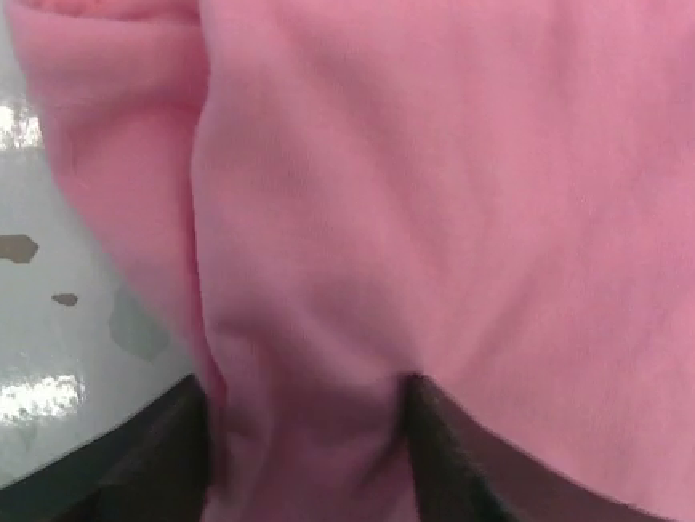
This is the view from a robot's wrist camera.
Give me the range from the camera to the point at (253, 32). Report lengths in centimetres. About 11.1 centimetres
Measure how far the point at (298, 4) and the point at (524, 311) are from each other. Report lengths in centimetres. About 8.2 centimetres
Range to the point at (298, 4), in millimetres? About 114 millimetres
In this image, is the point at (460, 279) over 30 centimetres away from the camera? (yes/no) No
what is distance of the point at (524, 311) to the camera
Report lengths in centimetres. About 14.4 centimetres
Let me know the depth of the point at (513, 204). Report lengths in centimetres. About 13.9 centimetres
